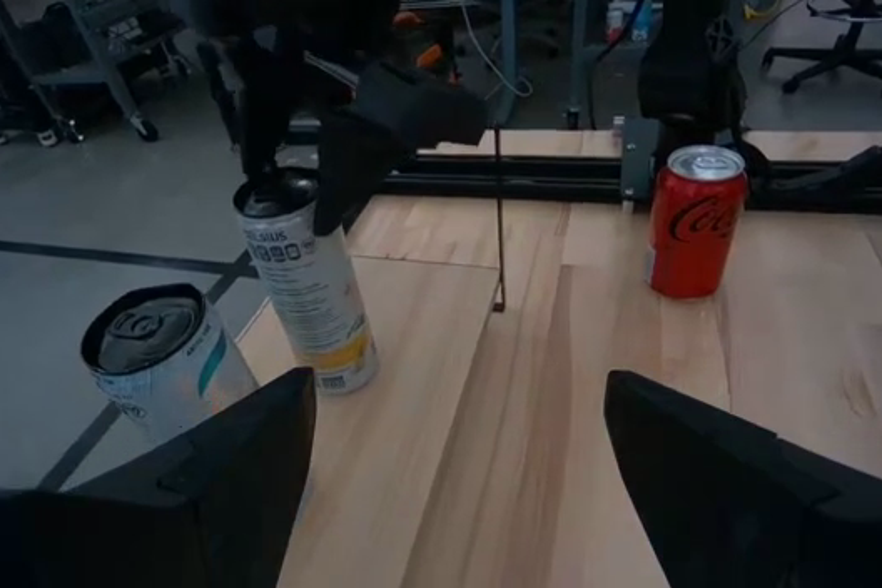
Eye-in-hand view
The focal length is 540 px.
Prompt: narrower than 0.1 m, the red can located at (x=702, y=184)?
A. No
B. Yes
Response: B.

Prompt: What's the real length of the red can located at (x=702, y=184), longest dimension?
A. 0.26 m
B. 0.13 m
Response: B.

Prompt: Do you know how wide the silver can located at (x=301, y=259) is?
A. 0.08 m
B. 0.05 m
Response: B.

Prompt: which one closer to camera, the silver can located at (x=301, y=259) or the red can located at (x=702, y=184)?
A. the red can
B. the silver can
Response: B.

Prompt: Tell me the distance between the silver can located at (x=301, y=259) and the red can located at (x=702, y=184).
A. 0.30 m
B. 0.20 m
Response: A.

